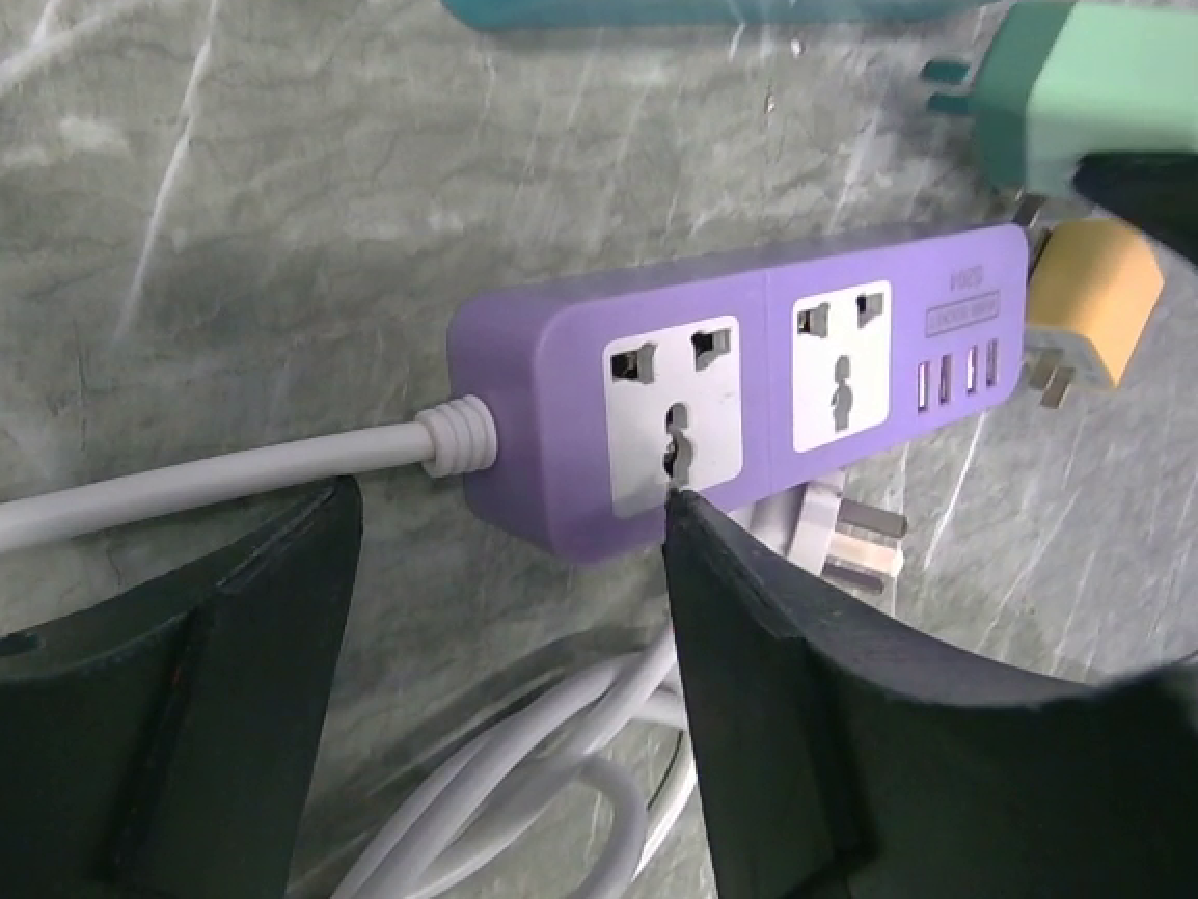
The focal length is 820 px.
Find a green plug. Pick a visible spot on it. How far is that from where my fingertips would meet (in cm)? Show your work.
Where the fingertips would meet: pixel (508, 502), depth ≈ 14.9 cm
Green plug: pixel (1076, 79), depth ≈ 16.7 cm
Ahead = object depth − fingertip depth = 16.7 − 14.9 = 1.8 cm
Right of the fingertips ≈ 11.8 cm
Down from the fingertips ≈ -8.6 cm
Total distance = √(ahead² + right² + down²) = √(1.8² + 11.8² + (-8.6)²) = 14.7 cm
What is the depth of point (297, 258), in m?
0.140
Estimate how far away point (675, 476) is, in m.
0.157
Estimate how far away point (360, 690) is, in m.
0.162
